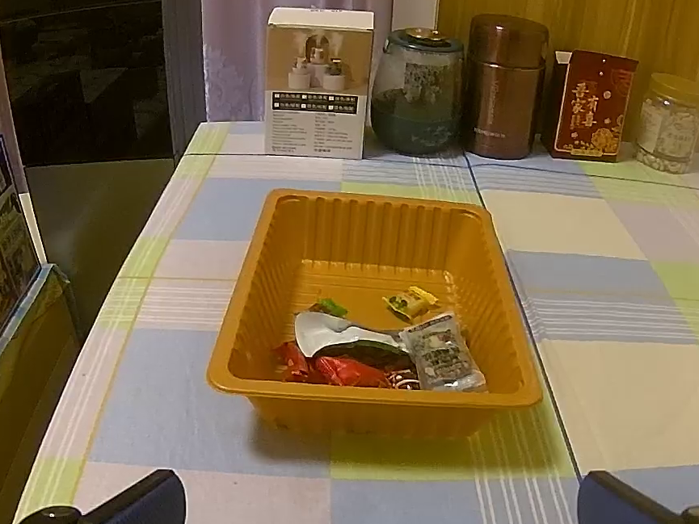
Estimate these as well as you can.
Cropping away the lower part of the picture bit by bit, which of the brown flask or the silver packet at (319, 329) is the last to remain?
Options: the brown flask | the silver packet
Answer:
the brown flask
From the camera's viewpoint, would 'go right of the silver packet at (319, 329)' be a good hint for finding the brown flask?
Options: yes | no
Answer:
yes
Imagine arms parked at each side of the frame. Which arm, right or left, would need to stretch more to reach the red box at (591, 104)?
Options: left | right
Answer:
left
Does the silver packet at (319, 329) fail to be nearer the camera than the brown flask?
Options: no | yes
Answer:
no
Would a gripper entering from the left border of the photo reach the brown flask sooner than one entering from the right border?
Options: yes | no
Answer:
no
